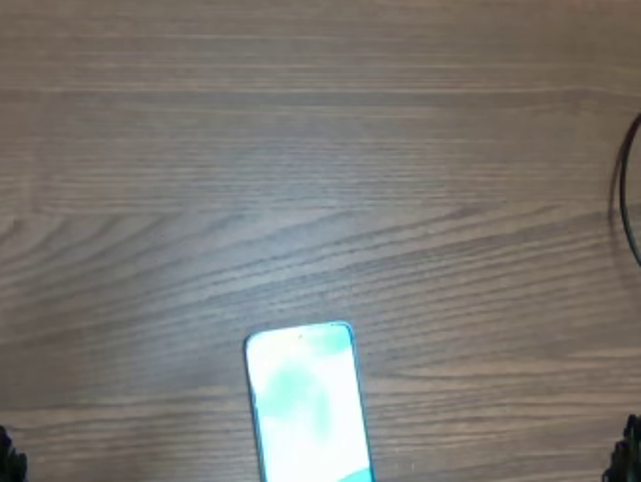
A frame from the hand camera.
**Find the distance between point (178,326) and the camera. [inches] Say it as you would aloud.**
Seventeen inches

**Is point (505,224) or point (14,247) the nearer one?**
Point (14,247)

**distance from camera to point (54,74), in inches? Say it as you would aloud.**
Seventeen inches

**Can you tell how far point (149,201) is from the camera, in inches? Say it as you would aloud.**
Seventeen inches

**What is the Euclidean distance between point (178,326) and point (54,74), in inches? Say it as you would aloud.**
Eight inches

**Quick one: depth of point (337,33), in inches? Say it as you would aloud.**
Nineteen inches

